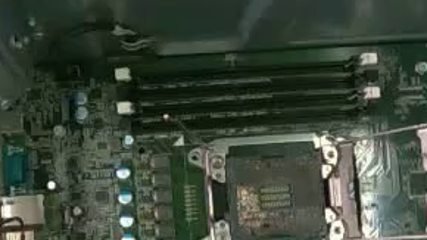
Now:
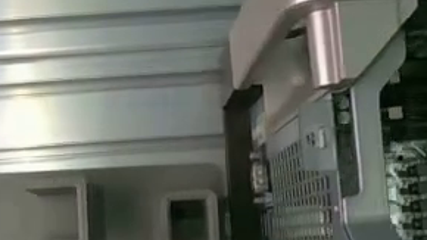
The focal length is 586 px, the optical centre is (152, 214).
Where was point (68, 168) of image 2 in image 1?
out of view
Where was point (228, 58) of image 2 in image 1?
out of view
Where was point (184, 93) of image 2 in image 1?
out of view
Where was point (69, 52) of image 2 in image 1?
out of view
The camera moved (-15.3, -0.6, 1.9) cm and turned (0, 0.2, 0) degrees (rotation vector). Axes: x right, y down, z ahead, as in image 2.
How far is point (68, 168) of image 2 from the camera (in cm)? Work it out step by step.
In image 1: out of view, so can't triangulate
Depth: about 35.3 cm
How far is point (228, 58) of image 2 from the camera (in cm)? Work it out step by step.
In image 1: out of view, so can't triangulate
Depth: about 31.6 cm
